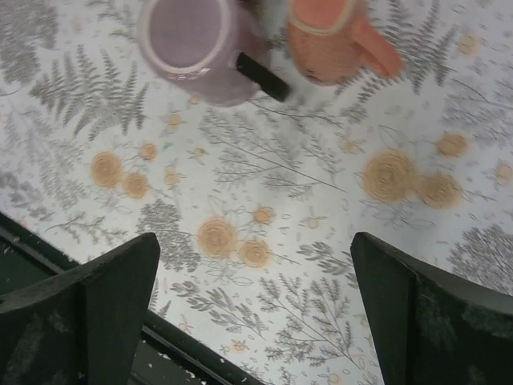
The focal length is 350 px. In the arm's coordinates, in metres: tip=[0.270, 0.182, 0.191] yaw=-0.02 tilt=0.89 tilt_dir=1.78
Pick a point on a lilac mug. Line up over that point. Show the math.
Lilac mug: pixel (202, 39)
Where the gripper would land: (311, 213)
Offset right in the picture: about -0.064 m
Offset up in the picture: about 0.130 m
Picture right, in the arm's axes = (cos(yaw), sin(yaw)) = (cos(-0.02), sin(-0.02)) = (1.000, -0.020)
Picture up, in the arm's axes = (-sin(yaw), cos(yaw)) = (0.020, 1.000)
Move = offset right * picture right + offset up * picture up = -0.064 * (1.000, -0.020) + 0.130 * (0.020, 1.000) = (-0.061, 0.131) m
New position = tip + move = (0.270, 0.182) + (-0.061, 0.131) = (0.209, 0.313) m
Length of the move = sqrt((-0.061)^2 + 0.131^2) = 0.145 m
Lined up to begin with (within 0.02 m)? 0.145 >= 0.02, so no
